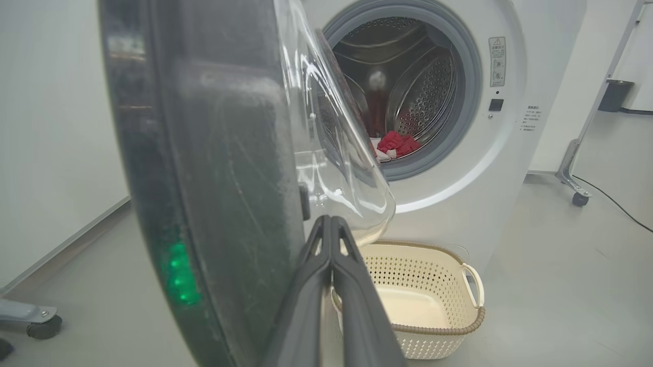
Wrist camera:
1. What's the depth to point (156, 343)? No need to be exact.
That's 442 mm.
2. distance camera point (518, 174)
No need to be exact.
Maybe 490 mm.
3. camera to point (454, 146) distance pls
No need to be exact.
Around 492 mm.
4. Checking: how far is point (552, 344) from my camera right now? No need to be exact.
Maybe 566 mm.
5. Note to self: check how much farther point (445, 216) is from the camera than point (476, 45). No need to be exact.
Point (445, 216) sits 167 mm further back.
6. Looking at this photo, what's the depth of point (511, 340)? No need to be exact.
Its depth is about 563 mm.
